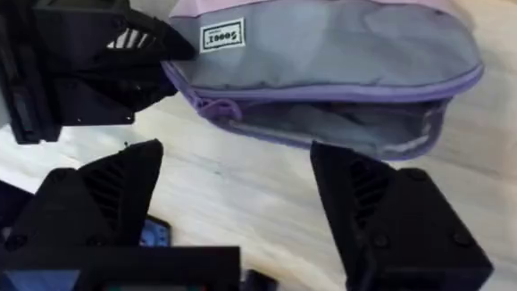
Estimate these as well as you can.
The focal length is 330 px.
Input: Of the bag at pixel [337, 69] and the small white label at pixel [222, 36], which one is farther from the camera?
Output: the small white label
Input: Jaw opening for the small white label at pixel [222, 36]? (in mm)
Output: 20 millimeters
